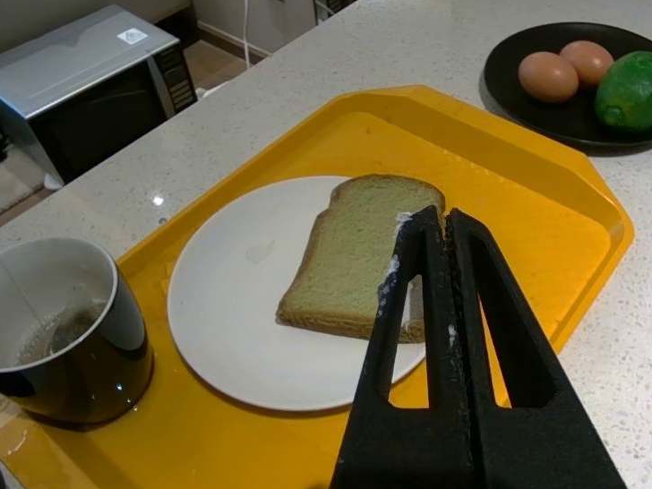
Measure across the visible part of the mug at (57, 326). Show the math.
True span ≈ 9.1 cm
Endpoints: (10, 398), (107, 253)
Span in the image = sqrt((107 - 10)^2 + (398 - 253)^2) = 174 px
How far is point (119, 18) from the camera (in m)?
1.775
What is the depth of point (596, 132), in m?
0.532
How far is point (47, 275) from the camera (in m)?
0.354
